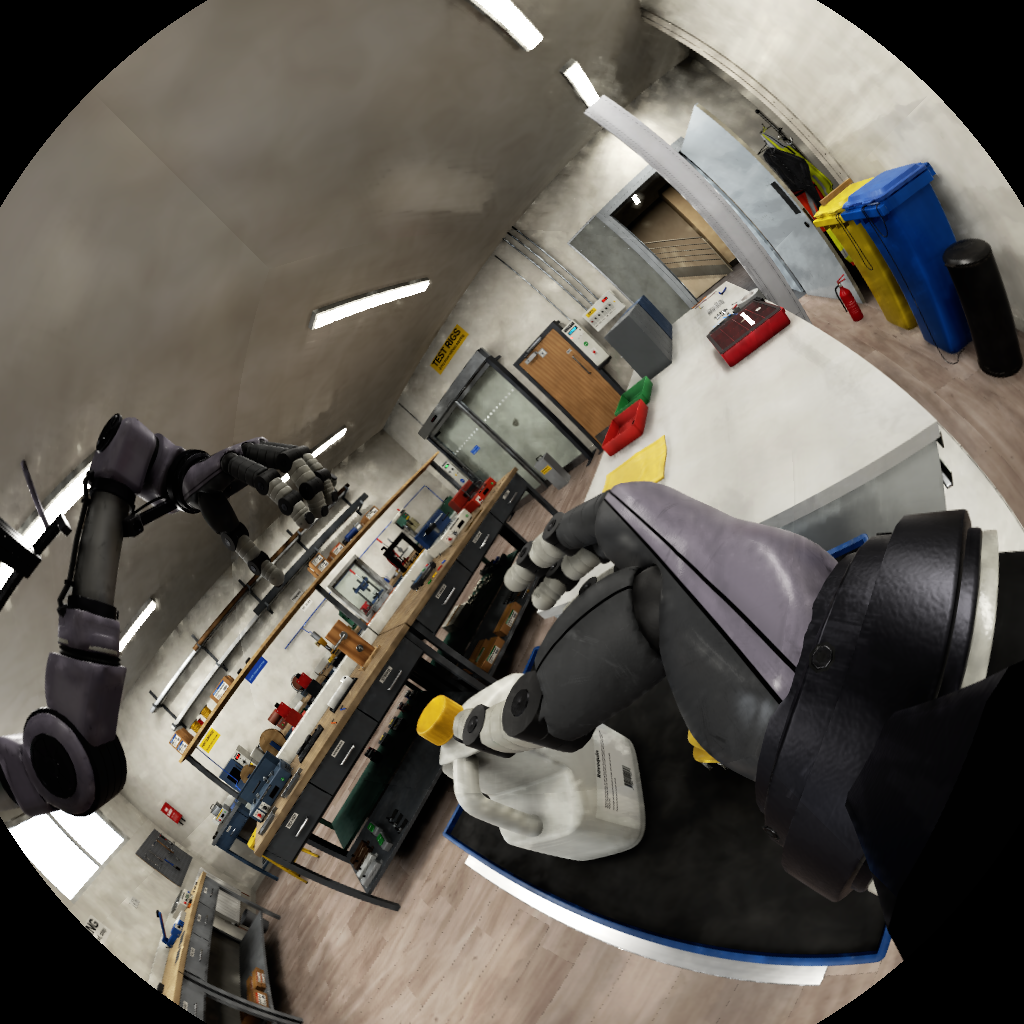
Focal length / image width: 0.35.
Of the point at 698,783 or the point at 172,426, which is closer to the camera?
the point at 698,783

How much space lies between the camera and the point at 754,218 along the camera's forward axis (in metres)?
2.19

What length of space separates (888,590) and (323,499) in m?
0.30

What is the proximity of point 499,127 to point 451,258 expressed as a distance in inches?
65.45

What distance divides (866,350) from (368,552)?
21.163 ft

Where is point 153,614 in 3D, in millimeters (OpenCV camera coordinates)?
(-3934, 1125, 2412)

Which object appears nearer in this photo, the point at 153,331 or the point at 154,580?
the point at 153,331

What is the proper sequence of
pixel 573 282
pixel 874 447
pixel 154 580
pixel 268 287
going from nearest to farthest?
1. pixel 874 447
2. pixel 268 287
3. pixel 154 580
4. pixel 573 282

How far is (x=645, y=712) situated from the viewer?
0.42 m

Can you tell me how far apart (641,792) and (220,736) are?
17.784 ft

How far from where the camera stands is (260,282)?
1393 millimetres

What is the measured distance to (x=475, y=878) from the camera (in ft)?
3.58

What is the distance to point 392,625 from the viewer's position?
7.524 ft

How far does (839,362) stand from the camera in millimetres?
464

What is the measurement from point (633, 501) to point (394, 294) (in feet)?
11.42

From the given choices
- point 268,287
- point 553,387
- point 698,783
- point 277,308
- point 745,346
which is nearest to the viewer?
point 698,783

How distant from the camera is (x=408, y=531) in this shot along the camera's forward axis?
19.862 feet

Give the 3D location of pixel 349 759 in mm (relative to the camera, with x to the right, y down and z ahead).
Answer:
(-867, 1321, 1462)

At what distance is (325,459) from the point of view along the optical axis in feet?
16.23

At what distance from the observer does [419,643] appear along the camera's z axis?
2031mm

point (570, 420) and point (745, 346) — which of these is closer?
point (745, 346)

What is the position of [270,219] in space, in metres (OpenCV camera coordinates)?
(-1.206, -1.460, 1.071)

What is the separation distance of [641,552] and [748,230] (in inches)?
75.38
